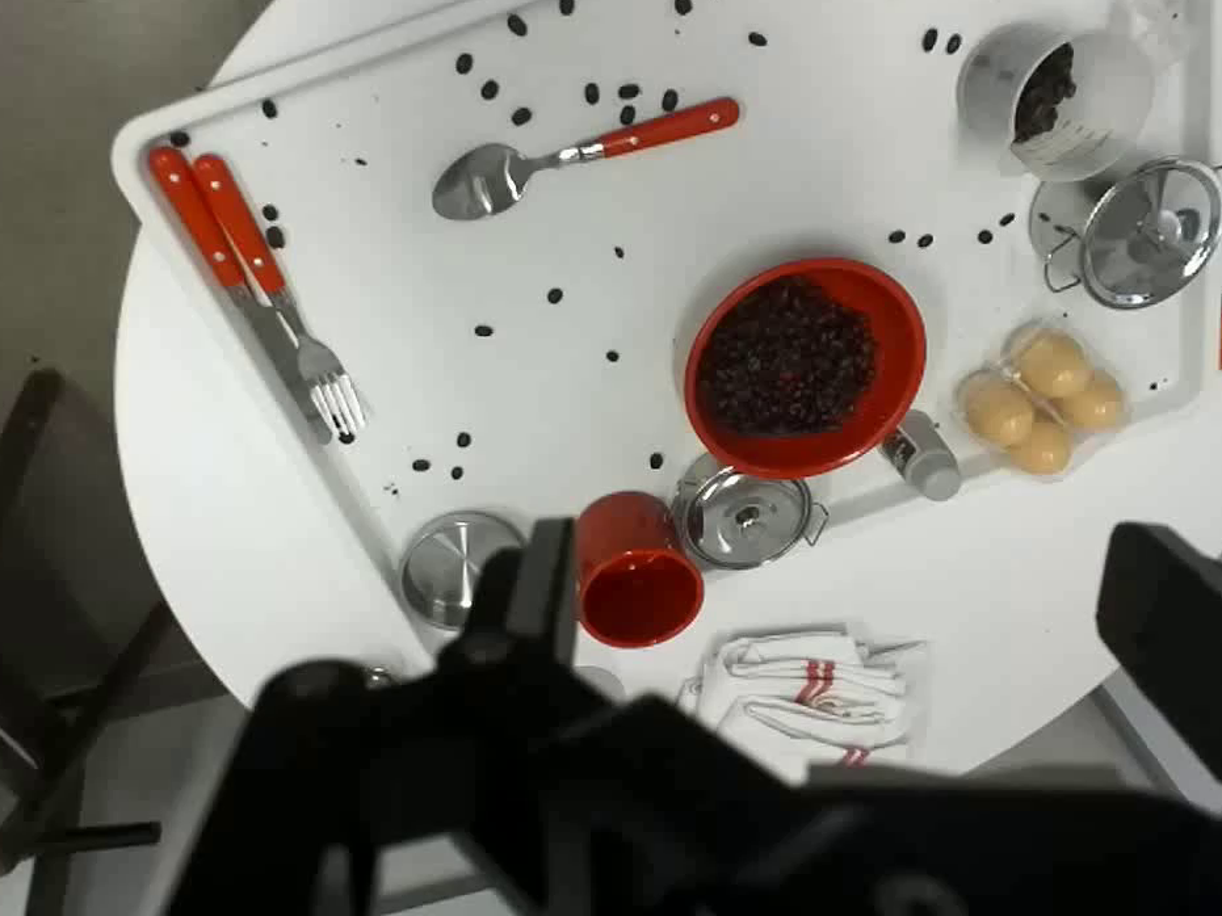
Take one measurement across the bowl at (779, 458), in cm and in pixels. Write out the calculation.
Actual size ≈ 16.3 cm
Edge pixels: (687, 368), (923, 368)
Apparent size = 923 − 687 = 236 px
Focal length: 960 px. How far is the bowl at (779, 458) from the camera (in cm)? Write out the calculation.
Distance = focal length × actual size / apparent size = 960 × 16.3 / 236 = 66.3 cm
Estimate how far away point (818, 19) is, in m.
0.572
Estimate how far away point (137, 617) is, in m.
1.716
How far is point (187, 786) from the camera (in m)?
1.564
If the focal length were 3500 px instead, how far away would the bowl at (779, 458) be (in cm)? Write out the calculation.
Distance = focal length × actual size / apparent size = 3500 × 16.3 / 236 = 241.7 cm
